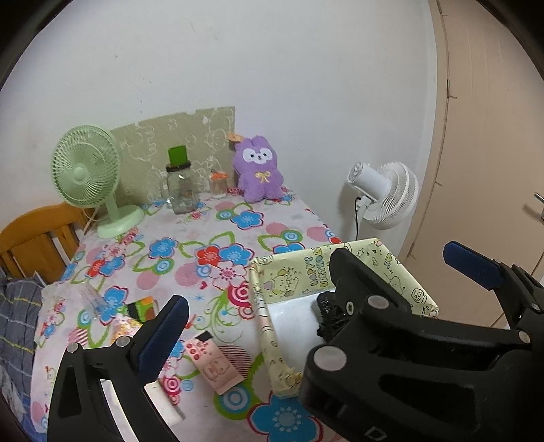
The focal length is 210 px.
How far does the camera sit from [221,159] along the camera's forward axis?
2.108ft

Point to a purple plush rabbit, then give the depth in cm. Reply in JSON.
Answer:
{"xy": [260, 168], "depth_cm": 57.9}

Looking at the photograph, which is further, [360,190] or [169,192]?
[360,190]

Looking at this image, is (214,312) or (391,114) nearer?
(214,312)

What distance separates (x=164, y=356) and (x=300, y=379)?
0.356ft

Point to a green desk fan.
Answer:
[87, 170]

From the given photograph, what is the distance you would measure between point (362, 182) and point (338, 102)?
0.324 metres

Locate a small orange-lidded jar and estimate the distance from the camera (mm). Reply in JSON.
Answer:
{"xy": [218, 185], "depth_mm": 606}

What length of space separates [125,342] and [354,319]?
0.089 m

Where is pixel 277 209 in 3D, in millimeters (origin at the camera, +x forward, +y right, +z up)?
(566, 9, 77)

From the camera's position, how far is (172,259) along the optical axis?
395 millimetres

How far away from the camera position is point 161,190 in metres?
0.622

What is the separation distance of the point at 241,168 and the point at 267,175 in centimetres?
8.1

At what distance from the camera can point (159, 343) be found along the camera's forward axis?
7.3cm

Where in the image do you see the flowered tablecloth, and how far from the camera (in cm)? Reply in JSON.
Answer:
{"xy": [211, 238], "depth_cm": 45.7}

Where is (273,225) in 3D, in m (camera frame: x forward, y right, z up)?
(0.499, -0.002, 0.028)

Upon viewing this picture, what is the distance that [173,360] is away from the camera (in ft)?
0.736

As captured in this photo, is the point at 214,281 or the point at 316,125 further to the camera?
the point at 316,125

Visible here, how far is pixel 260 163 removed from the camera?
580 mm

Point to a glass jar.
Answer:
[180,190]

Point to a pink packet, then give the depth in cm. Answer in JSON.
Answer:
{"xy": [214, 364], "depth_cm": 21.9}

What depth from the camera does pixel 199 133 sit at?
57.1cm

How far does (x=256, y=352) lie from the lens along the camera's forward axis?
9.74 inches
